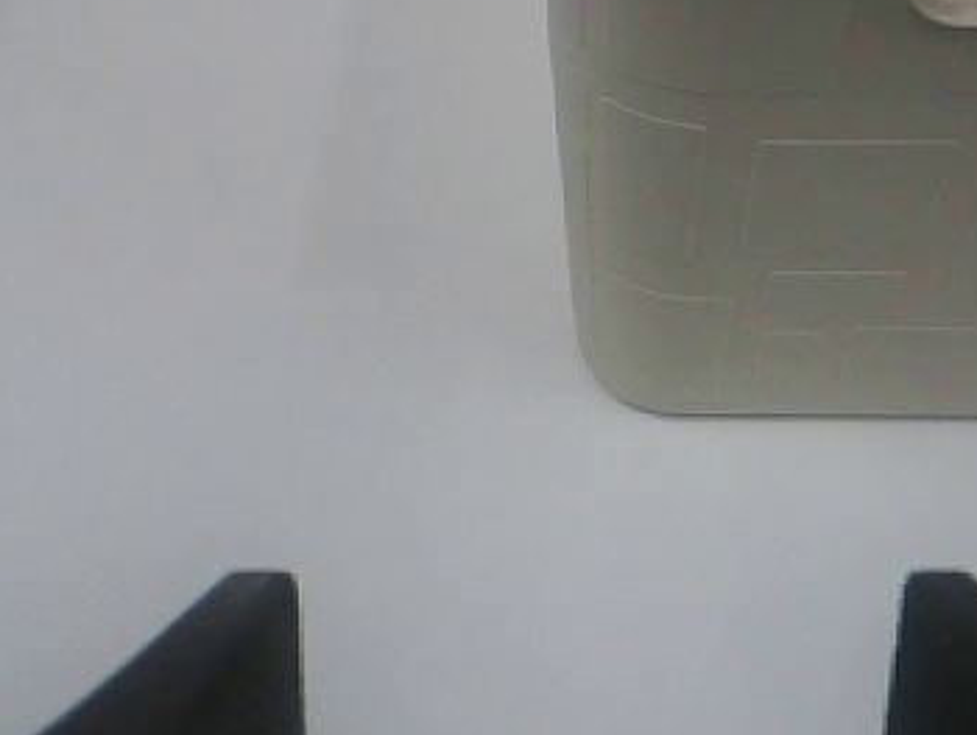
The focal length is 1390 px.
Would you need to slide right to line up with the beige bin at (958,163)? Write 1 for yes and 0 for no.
1
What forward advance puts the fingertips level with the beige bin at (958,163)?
0.171 m.
